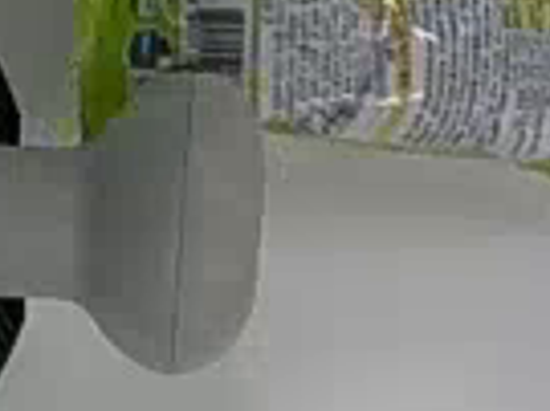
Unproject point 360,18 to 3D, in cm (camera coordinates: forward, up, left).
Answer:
(27.1, 5.7, -2.6)

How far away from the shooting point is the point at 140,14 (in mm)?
258

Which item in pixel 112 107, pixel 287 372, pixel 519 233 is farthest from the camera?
pixel 519 233

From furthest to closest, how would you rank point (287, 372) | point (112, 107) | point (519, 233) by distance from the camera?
point (519, 233), point (287, 372), point (112, 107)

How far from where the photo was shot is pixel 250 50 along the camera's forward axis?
25.6 centimetres

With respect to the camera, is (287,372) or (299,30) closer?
(299,30)

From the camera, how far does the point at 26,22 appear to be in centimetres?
27.4

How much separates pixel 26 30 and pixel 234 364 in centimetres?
13.1

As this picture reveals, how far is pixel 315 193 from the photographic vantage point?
0.325m

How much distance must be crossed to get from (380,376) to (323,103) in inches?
4.82

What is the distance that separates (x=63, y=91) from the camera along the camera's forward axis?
0.918 ft

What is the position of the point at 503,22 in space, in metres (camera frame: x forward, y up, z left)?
(0.297, 0.062, -0.077)

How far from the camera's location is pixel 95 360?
0.286m

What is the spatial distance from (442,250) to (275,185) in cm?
8.0

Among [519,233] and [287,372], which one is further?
[519,233]

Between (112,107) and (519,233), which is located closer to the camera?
(112,107)

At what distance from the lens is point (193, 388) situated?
0.993 ft

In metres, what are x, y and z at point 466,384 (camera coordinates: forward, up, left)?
(0.359, -0.073, -0.078)

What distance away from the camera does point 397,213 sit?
343 mm

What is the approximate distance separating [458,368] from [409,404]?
0.089 feet

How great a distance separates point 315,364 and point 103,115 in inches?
4.92

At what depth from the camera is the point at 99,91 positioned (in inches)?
10.28

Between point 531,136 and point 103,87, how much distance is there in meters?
0.151
